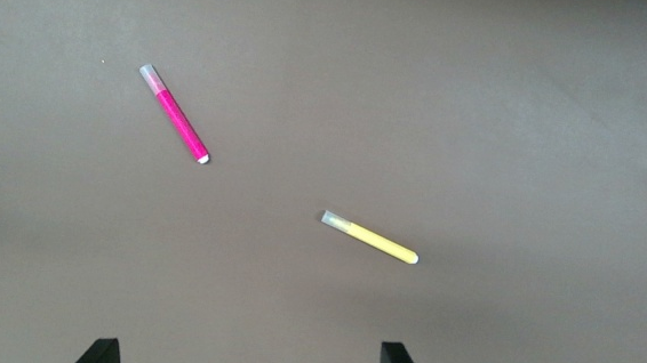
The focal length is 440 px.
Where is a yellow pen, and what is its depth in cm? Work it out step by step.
Location: (333, 219)
Opposite edges: (323, 215), (418, 260)
Size in pixels = sqrt((418 - 323)^2 + (260 - 215)^2) = 105 px
Actual size ≈ 13.6 cm
Distance from the camera = focal length * actual size / size in pixels = 440 * 13.6 / 105 = 57.0 cm
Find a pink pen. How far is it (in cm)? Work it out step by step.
Location: (148, 71)
Opposite edges: (144, 65), (206, 162)
Size in pixels = sqrt((206 - 144)^2 + (162 - 65)^2) = 115 px
Actual size ≈ 13.7 cm
Distance from the camera = focal length * actual size / size in pixels = 440 * 13.7 / 115 = 52.4 cm
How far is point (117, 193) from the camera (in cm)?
55.2
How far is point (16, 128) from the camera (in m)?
0.54
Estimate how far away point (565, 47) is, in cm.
53.5
